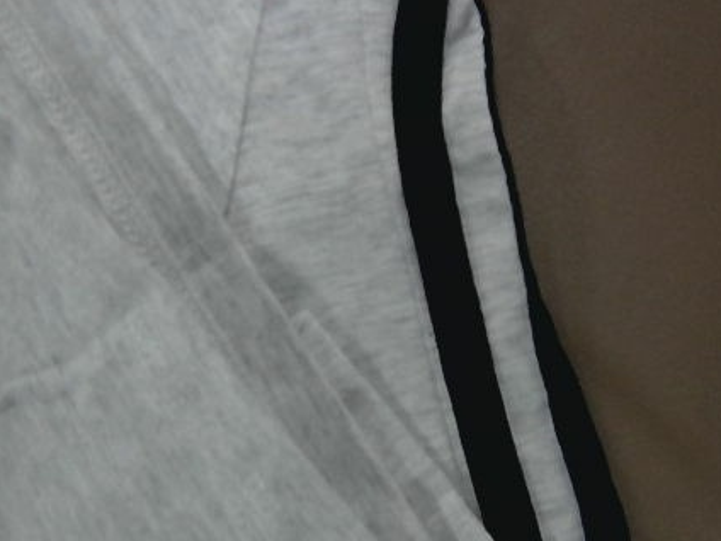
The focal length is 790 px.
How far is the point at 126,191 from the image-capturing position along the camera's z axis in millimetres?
180

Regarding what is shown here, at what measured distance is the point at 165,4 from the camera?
183 millimetres

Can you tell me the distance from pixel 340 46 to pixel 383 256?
0.161ft

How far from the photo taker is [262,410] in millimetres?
175

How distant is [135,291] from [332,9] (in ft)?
0.258

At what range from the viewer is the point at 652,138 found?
181 mm

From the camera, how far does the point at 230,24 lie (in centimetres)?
18.2

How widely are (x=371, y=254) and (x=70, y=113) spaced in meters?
0.076

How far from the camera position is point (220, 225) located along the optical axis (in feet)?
0.585

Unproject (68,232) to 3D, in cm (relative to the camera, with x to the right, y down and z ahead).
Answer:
(-6.6, -0.9, 17.9)

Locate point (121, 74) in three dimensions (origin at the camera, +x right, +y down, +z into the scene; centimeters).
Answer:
(-5.5, -4.5, 18.2)

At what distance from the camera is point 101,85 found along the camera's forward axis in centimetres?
18.1

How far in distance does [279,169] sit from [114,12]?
0.173 ft

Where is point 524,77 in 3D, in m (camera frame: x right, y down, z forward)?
(0.038, -0.045, 0.182)

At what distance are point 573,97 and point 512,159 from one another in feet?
0.066

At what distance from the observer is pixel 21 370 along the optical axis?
0.586ft

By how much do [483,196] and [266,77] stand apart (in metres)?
0.057

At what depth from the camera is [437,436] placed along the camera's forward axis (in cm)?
17.7
